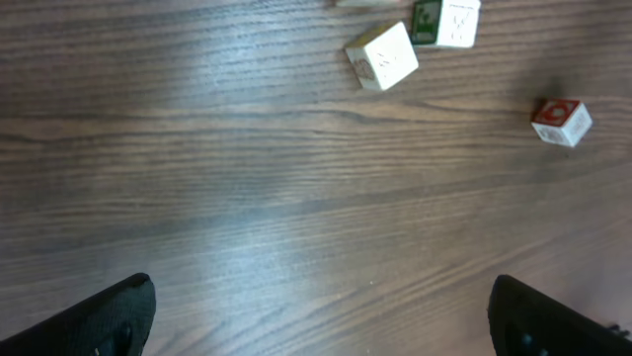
[request] Compared with 0.02 m, is the red-and-white block at pixel (563, 122) wider?
[reply] yes
[request] Would a person carrying the red-and-white block at pixel (563, 122) over to the small cube at pixel (382, 57) have to move it toward the right or the left side of the photo?
[reply] left
[request] Moving the small cube at pixel (382, 57) toward the red-and-white block at pixel (563, 122): up or down, as seen in the picture?
[reply] down
